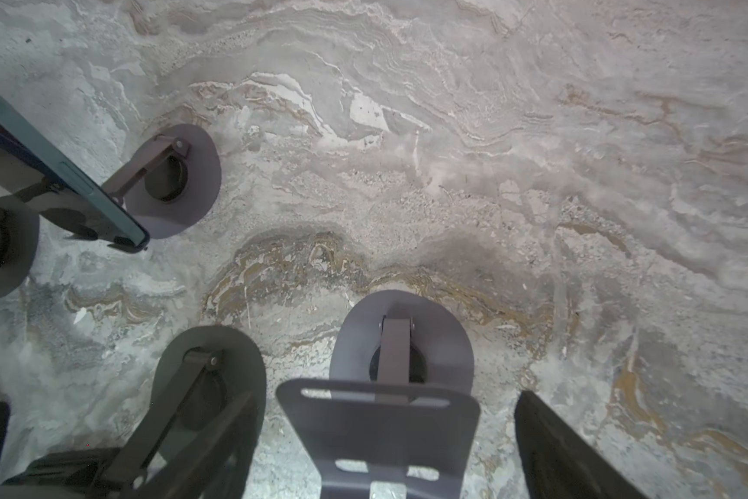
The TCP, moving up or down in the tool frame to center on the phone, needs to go 40 millimeters up.
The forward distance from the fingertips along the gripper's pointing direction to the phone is 84 millimeters.
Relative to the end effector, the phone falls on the left.
